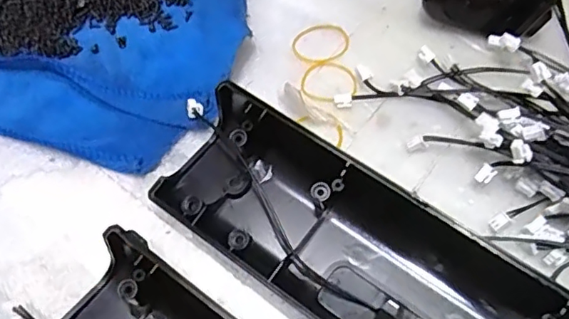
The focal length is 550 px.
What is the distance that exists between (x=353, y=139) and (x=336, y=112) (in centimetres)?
1.9

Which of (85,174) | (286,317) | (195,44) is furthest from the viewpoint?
(195,44)

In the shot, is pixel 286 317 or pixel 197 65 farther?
pixel 197 65

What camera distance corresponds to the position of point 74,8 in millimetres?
332

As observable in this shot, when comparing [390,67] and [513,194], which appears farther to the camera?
[390,67]

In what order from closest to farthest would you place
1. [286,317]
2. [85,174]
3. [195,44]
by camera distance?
[286,317] → [85,174] → [195,44]

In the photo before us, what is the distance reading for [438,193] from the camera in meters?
0.281

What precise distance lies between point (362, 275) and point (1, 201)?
18.7cm

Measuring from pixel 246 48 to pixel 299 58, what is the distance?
0.031 metres

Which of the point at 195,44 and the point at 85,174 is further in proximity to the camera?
the point at 195,44

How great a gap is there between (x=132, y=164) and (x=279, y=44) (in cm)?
11.0

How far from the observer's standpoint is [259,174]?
0.920ft

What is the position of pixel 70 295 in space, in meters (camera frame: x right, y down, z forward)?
(-0.102, 0.065, 0.260)

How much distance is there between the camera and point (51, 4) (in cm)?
33.0

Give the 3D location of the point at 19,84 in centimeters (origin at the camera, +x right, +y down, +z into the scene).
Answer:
(-15.3, -4.4, 31.6)

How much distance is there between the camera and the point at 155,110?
11.94 inches

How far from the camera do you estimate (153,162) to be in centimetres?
29.3

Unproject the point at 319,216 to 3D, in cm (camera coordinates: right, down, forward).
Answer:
(1.7, 2.8, 26.6)

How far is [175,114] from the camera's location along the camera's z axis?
301 mm

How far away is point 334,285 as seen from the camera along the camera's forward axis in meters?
0.254

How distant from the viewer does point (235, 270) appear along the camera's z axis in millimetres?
264

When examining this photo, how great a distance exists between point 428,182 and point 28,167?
0.211 metres

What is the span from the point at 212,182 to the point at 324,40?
0.111 m
